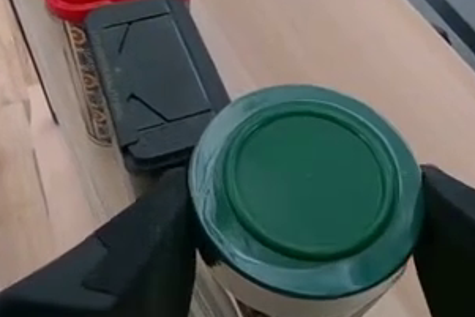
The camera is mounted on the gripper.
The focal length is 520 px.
Q: Estimate depth: the lid located at (305, 171). Reply in plain English.
A: That's 0.095 m.
Q: Grasp planning: width of the lid located at (305, 171)? Reply in plain English.
A: Just about 0.042 m.
